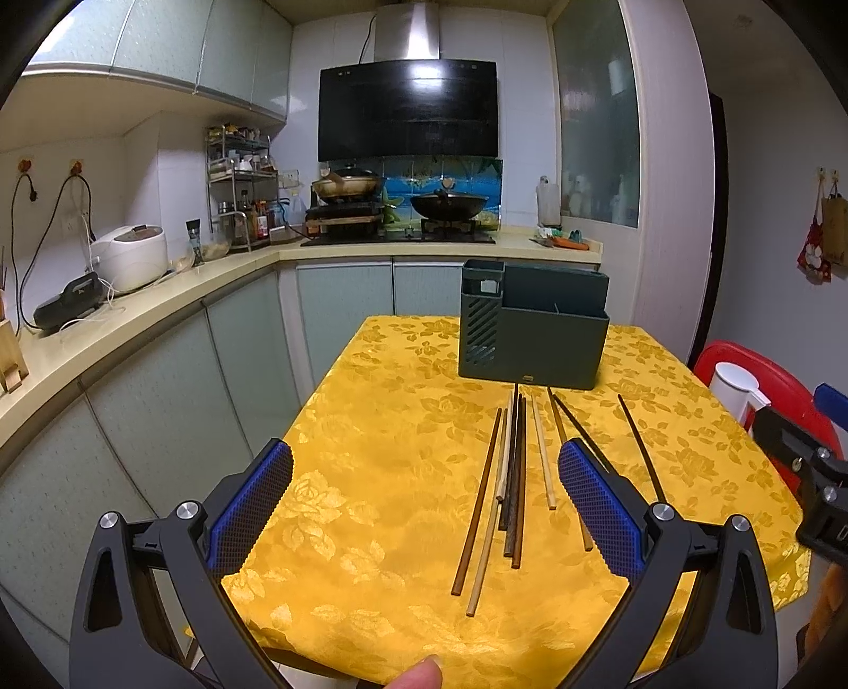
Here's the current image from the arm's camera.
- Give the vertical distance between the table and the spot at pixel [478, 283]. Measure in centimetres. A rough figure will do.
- about 14 cm
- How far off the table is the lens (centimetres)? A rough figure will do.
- about 25 cm
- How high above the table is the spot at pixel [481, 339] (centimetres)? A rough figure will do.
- about 6 cm
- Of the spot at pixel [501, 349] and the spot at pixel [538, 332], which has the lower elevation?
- the spot at pixel [501, 349]
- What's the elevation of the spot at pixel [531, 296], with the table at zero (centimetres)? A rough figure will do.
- about 12 cm
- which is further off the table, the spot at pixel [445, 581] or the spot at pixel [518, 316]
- the spot at pixel [518, 316]
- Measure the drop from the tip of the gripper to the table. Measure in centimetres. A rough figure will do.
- about 16 cm
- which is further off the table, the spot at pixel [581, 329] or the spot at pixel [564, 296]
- the spot at pixel [564, 296]
